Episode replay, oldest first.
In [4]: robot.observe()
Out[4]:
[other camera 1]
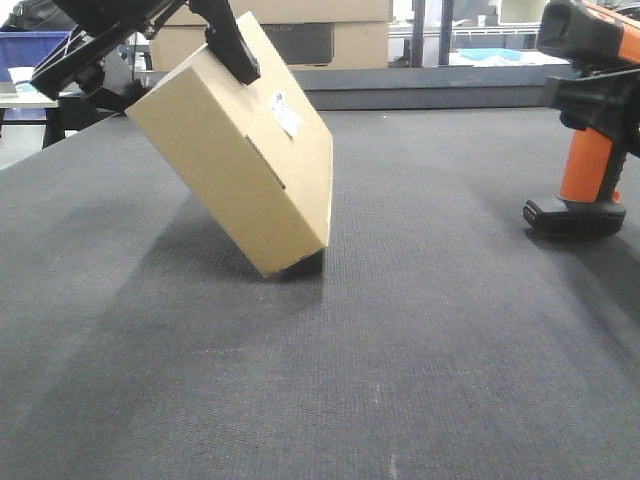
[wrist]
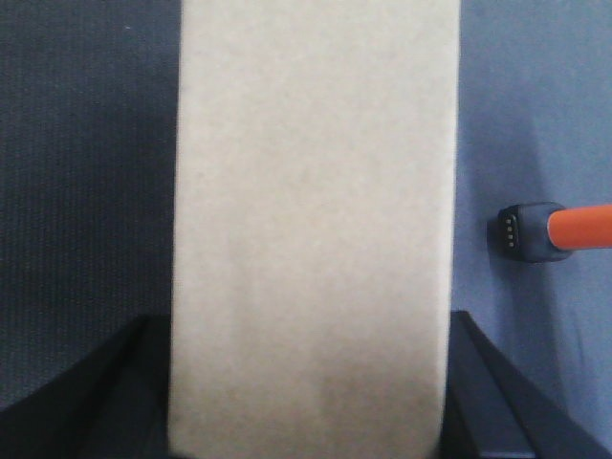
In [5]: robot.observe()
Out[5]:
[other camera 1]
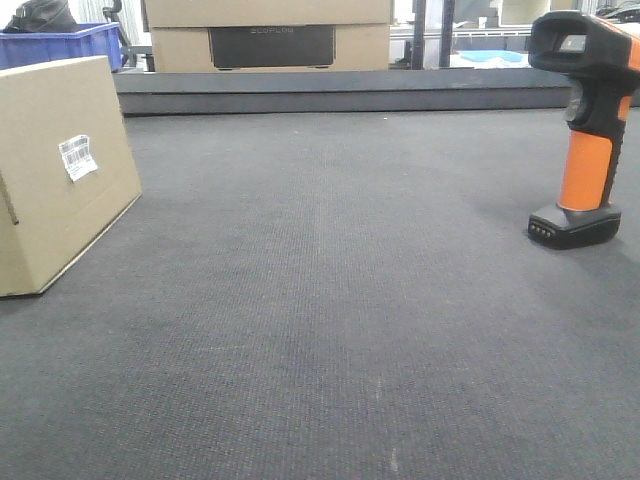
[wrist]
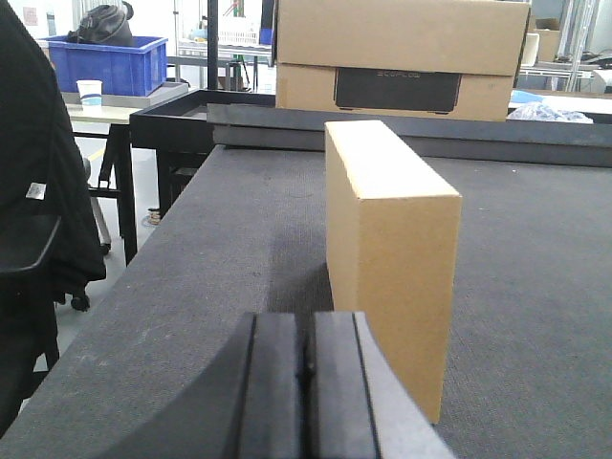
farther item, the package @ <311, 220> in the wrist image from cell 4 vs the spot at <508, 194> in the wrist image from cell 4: spot at <508, 194> in the wrist image from cell 4
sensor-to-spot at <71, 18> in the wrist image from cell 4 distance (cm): 20.5
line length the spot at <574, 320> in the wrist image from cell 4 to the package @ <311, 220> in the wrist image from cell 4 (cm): 40.2
